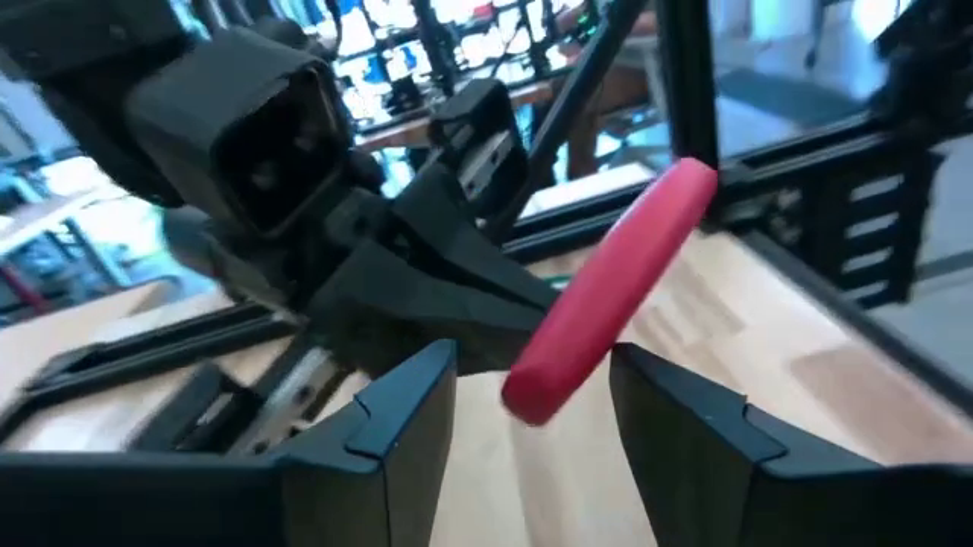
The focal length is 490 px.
The horizontal and vertical correction to target the red handle at (610, 289) is 0.013 m right and 0.020 m up.
